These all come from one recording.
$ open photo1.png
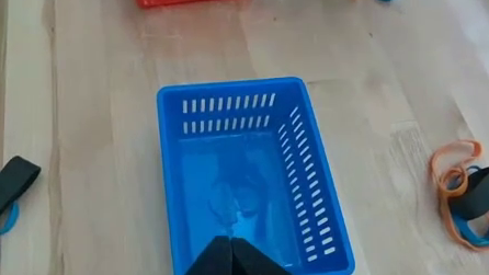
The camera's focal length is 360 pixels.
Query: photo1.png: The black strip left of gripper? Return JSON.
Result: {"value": true}
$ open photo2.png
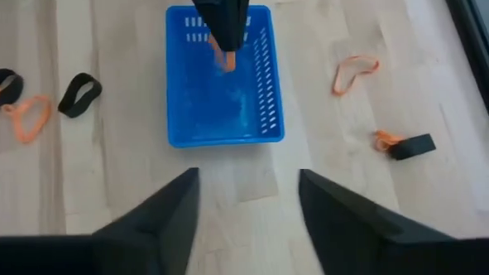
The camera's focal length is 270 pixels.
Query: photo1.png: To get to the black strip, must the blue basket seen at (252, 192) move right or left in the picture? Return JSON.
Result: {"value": "left"}
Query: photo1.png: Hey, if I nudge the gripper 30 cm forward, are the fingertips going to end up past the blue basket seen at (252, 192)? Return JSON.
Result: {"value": true}
